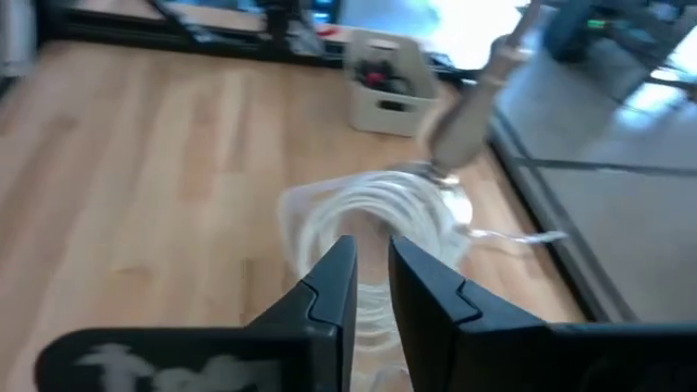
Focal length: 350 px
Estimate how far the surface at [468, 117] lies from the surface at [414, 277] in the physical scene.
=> In the real scene, the surface at [414, 277] and the surface at [468, 117] are separated by 305 mm, point to point.
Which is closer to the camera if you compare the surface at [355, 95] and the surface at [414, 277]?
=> Of the surface at [355, 95] and the surface at [414, 277], the one in front from the camera's view is the surface at [414, 277].
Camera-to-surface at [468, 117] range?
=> The depth of the surface at [468, 117] is 354 mm.
